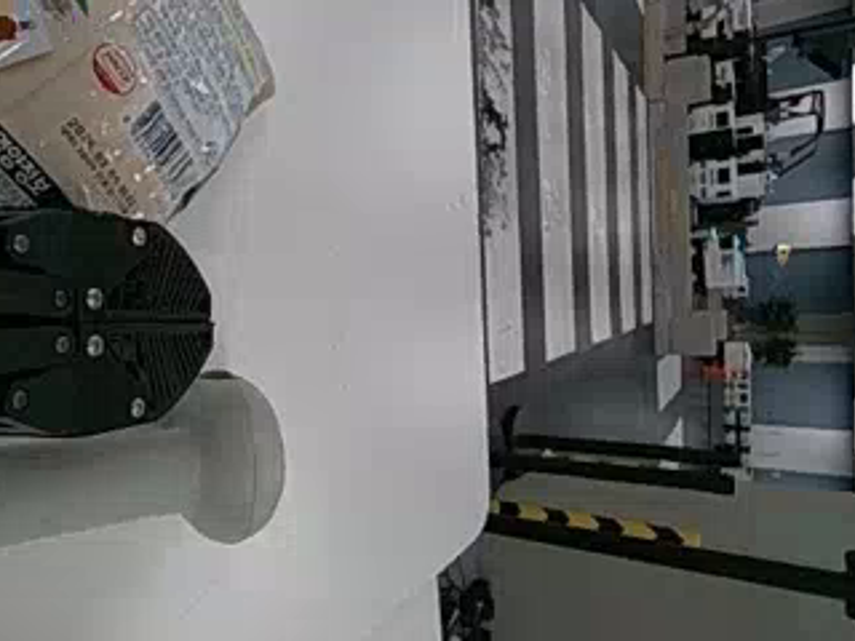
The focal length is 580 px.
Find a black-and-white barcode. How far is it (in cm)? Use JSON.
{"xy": [156, 137], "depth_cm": 20.3}
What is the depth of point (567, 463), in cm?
214.2
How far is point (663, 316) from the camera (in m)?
6.109
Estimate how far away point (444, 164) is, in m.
0.513
